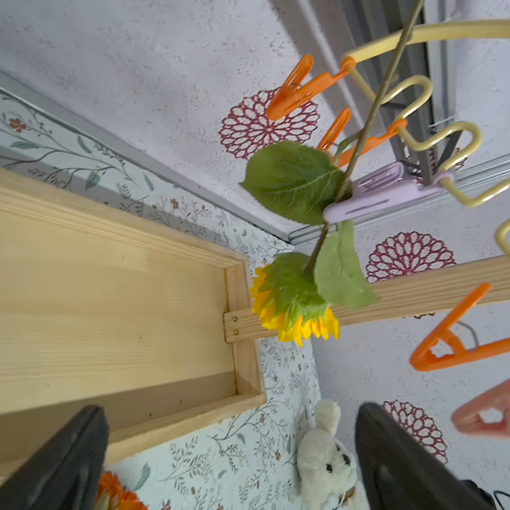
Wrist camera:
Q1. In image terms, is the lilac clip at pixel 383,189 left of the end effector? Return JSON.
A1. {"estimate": false}

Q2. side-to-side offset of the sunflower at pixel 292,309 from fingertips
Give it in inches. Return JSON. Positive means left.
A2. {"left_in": -1.7}

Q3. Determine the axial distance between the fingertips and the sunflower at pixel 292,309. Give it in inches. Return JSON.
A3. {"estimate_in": 5.6}

